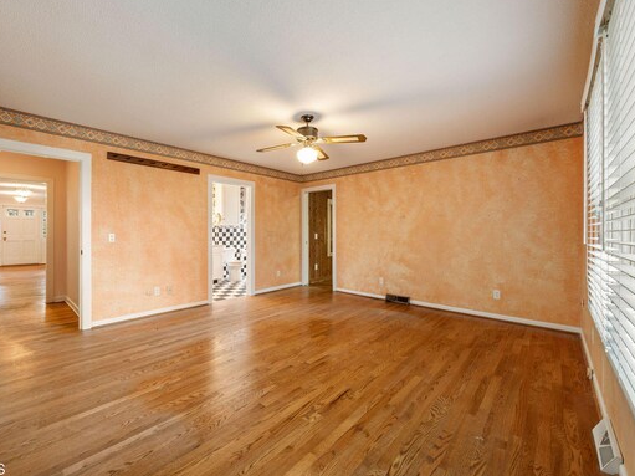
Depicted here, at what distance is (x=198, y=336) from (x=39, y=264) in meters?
9.40

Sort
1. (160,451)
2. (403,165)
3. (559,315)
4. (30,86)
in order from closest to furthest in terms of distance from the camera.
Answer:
1. (160,451)
2. (30,86)
3. (559,315)
4. (403,165)

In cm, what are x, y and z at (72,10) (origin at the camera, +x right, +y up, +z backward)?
(-138, 128, -153)

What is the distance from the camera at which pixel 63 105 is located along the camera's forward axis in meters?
2.69

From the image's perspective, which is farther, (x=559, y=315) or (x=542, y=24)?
(x=559, y=315)

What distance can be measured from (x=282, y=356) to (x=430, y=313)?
8.13 ft

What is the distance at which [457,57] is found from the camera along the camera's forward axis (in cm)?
218

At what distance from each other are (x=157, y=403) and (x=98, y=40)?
7.92 ft

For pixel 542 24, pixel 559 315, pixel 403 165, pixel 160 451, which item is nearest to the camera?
pixel 160 451

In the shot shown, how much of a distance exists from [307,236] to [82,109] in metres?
4.37

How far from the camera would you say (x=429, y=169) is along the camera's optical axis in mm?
4657

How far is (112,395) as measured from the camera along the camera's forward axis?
2.04m

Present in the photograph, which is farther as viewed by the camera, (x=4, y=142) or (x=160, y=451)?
(x=4, y=142)

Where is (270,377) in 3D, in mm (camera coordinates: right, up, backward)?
(-387, -1089, -2400)

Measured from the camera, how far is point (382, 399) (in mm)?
2170

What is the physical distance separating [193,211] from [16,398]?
290 centimetres

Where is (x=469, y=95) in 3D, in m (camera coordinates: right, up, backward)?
(1.32, 1.27, -2.79)

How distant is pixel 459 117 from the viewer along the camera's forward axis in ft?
10.9

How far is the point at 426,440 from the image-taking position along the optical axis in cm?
179

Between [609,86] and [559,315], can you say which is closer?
[609,86]

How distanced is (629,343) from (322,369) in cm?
183

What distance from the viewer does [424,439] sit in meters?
1.79

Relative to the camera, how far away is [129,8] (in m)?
1.55
